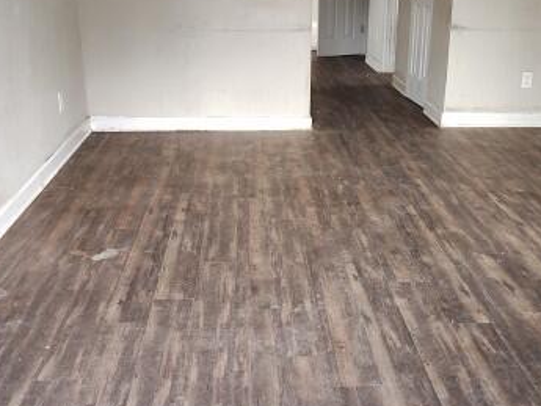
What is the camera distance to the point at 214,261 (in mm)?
3077

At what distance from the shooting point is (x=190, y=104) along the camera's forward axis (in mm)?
5266

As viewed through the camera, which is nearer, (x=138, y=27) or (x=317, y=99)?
(x=138, y=27)

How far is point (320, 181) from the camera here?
414 centimetres

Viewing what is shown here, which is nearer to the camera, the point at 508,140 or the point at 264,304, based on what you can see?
the point at 264,304

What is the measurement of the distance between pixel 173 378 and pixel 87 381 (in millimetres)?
286

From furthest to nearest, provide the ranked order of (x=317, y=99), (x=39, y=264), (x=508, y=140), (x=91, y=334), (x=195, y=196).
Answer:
(x=317, y=99) > (x=508, y=140) > (x=195, y=196) > (x=39, y=264) > (x=91, y=334)

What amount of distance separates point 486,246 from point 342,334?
112 centimetres

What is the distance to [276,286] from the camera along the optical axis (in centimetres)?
285

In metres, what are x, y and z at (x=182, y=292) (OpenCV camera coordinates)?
(-0.37, 0.38, 2.80)

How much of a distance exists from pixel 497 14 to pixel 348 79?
234cm

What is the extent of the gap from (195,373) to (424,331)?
0.89m

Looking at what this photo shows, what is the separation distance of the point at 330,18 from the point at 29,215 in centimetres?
601

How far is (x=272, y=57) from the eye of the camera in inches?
203

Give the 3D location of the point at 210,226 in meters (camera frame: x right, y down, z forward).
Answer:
(-0.31, 0.12, 3.46)

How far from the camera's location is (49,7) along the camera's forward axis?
4.23 metres

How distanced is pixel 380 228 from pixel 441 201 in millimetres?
591

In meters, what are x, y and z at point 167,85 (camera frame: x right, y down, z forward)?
(-0.83, -0.94, 5.21)

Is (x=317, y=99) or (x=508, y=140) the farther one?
(x=317, y=99)

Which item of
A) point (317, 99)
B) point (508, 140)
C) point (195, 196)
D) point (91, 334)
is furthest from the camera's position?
point (317, 99)

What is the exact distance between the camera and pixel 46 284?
9.43 ft

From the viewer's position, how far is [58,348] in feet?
7.91

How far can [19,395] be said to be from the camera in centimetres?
216
